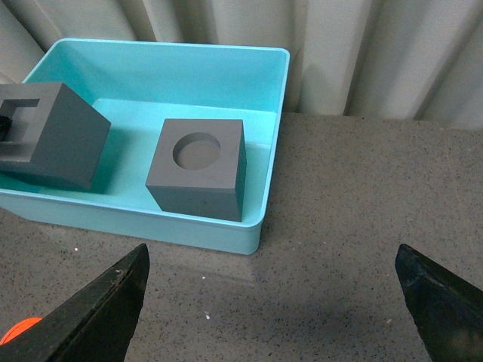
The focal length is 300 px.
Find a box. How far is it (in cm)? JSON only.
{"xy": [256, 226], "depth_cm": 24.7}
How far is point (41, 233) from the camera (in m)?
0.363
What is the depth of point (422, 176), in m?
0.369
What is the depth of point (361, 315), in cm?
29.1
